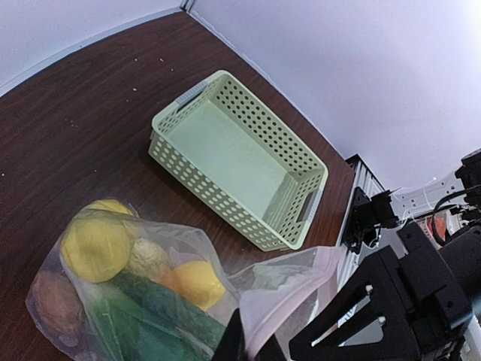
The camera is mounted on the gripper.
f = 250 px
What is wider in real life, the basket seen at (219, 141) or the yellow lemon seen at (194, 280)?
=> The basket
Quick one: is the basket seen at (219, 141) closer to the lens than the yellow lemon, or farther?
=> Farther
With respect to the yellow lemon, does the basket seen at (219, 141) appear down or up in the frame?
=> Up
